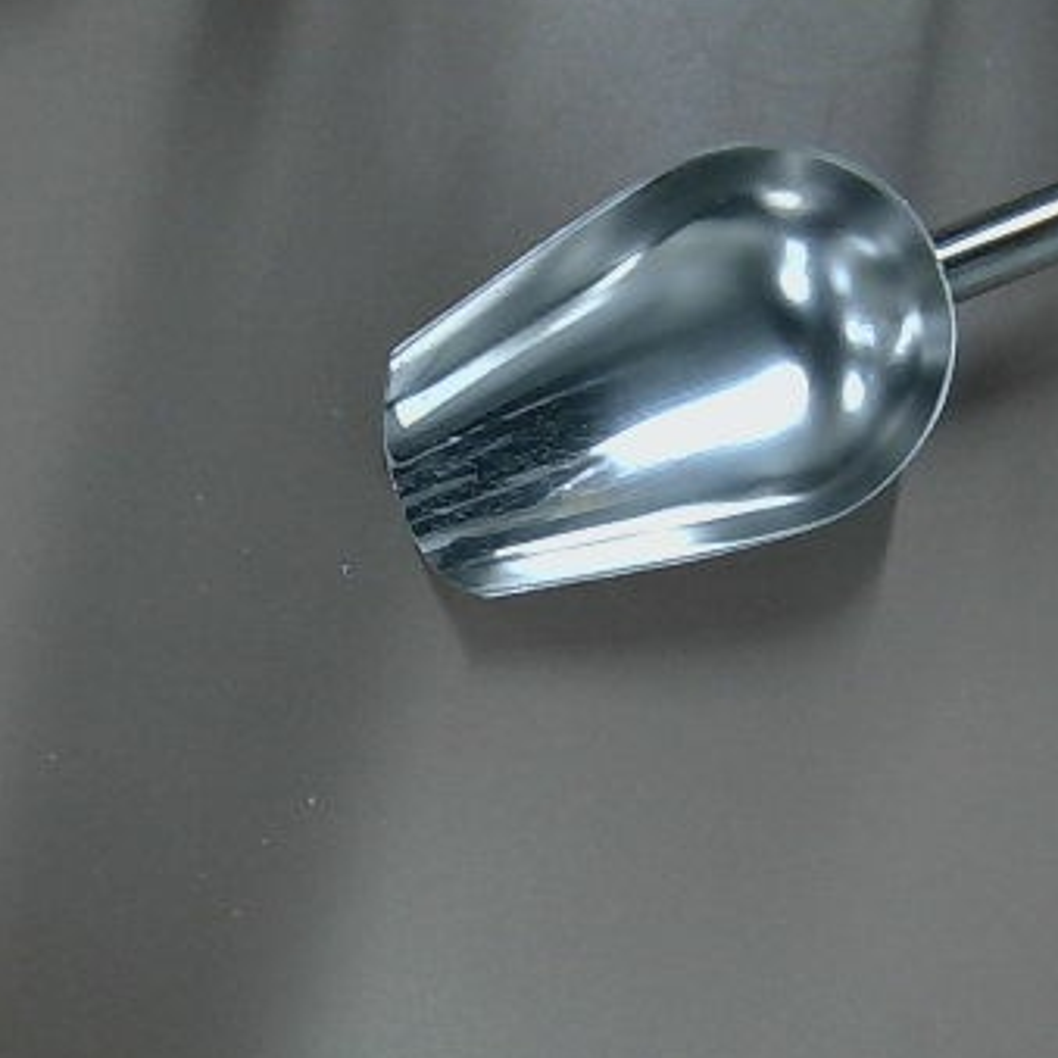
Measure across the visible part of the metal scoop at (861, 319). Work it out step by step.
Real size ≈ 8.1 cm
Endpoints: (811, 150), (906, 467)
Size in the image = √((906 − 811)² + (467 − 150)²) = 331 px
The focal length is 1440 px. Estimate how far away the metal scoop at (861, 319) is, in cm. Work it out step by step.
Depth = focal length × real size ÷ size in the image = 1440 × 8.1 ÷ 331 = 35.2 cm
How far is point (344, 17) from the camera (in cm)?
40.0
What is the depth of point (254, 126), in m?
0.40
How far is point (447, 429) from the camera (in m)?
0.38
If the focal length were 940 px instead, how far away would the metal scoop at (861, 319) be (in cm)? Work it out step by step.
Depth = focal length × real size ÷ size in the image = 940 × 8.1 ÷ 331 = 23.0 cm
